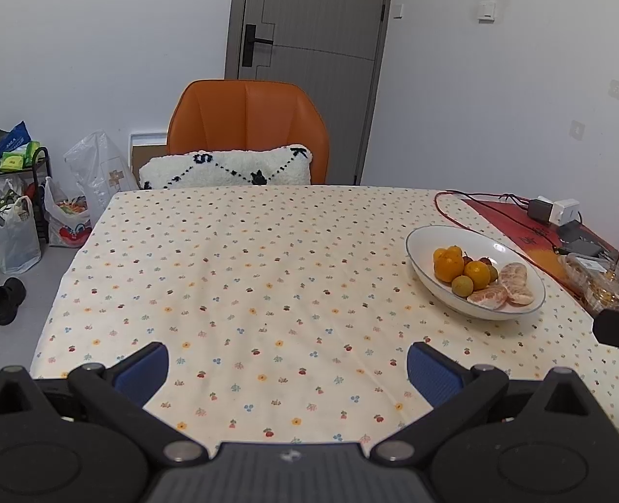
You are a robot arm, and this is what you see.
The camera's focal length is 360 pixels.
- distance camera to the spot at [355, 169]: 225 cm
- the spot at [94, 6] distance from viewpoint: 127 cm
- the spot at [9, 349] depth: 101 cm
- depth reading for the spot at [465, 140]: 136 cm
